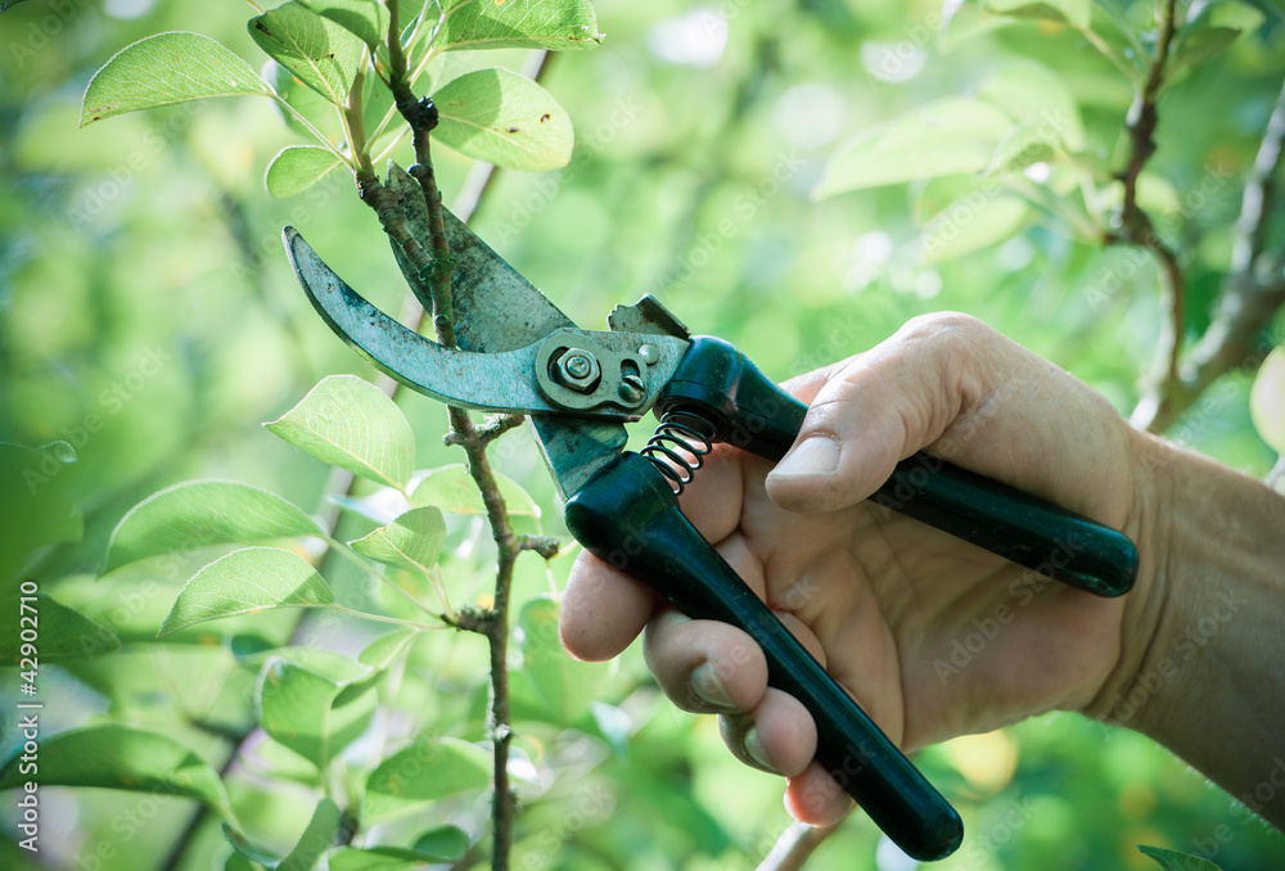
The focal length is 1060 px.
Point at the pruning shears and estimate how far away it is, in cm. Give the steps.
Position in the image: (650, 479)
Edges: (291, 229), (1113, 595)
Apparent size = √((1113 − 291)² + (595 − 229)²) = 900 px
Physical size ≈ 19.6 cm
Distance = focal length × physical size / apparent size = 1060 × 19.6 / 900 = 23.1 cm
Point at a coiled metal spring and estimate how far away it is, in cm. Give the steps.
Position in the image: (680, 446)
Edges: (670, 484), (691, 413)
Apparent size = √((691 − 670)² + (484 − 413)²) = 74 px
Physical size ≈ 1.7 cm
Distance = focal length × physical size / apparent size = 1060 × 1.7 / 74 = 24.4 cm
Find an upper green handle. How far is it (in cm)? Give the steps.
Position in the image: (911, 479)
Edges: (676, 371), (1135, 576)
Apparent size = √((1135 − 676)² + (576 − 371)²) = 503 px
Physical size ≈ 11.8 cm
Distance = focal length × physical size / apparent size = 1060 × 11.8 / 503 = 24.9 cm
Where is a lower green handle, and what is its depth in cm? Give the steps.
Position in the image: (716, 592)
Edges: (596, 477), (955, 847)
Apparent size = √((955 − 596)² + (847 − 477)²) = 516 px
Physical size ≈ 10.9 cm
Distance = focal length × physical size / apparent size = 1060 × 10.9 / 516 = 22.4 cm
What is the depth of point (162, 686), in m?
0.30
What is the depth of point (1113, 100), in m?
0.38
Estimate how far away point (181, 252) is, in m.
0.38
